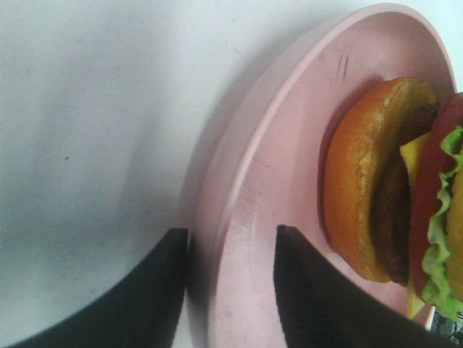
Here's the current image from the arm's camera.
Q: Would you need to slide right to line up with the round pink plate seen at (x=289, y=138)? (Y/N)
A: Y
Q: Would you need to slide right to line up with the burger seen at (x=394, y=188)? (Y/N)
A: Y
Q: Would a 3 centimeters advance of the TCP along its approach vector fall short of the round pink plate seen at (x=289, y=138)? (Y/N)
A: Y
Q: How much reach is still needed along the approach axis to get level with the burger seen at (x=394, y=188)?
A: Roughly 1.3 inches.
